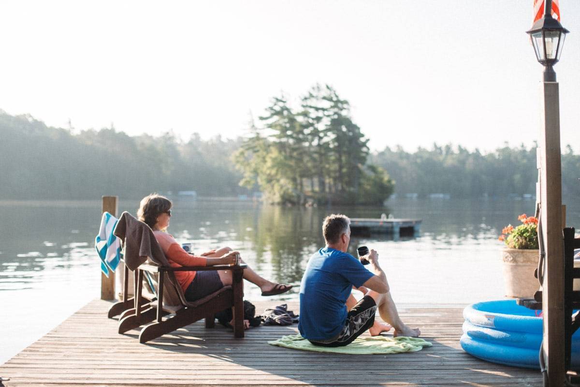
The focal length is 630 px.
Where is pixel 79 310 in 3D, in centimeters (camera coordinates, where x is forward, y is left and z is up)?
(658, 218, -121)

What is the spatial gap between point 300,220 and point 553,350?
37.0 m

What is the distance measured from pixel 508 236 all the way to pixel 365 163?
65.7 meters

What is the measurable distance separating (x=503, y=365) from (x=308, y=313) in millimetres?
1407

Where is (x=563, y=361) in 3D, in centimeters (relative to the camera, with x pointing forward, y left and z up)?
(356, -153, -94)

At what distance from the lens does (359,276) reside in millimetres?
4527

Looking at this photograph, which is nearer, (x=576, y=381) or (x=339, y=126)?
(x=576, y=381)

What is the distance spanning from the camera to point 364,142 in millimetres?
65250

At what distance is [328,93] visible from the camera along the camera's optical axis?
62.8 metres

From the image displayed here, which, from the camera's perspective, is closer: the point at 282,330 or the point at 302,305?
the point at 302,305

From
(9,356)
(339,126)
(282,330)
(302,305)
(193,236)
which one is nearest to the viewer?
(302,305)

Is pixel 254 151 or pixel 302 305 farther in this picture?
pixel 254 151

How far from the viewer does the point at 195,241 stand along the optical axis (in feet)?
78.9

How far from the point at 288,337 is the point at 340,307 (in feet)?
2.33

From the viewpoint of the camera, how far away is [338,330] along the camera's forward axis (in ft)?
15.4

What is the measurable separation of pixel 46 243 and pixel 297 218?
22218 millimetres

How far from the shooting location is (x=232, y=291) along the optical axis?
5.39 m

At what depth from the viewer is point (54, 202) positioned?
77.0 metres

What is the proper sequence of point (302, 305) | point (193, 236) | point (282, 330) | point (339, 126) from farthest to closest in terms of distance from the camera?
point (339, 126)
point (193, 236)
point (282, 330)
point (302, 305)

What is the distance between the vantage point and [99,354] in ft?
15.4

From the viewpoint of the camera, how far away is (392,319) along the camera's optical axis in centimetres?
518

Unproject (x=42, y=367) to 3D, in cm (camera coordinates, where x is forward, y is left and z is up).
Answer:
(427, 166, -117)

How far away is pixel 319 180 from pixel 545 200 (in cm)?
6434
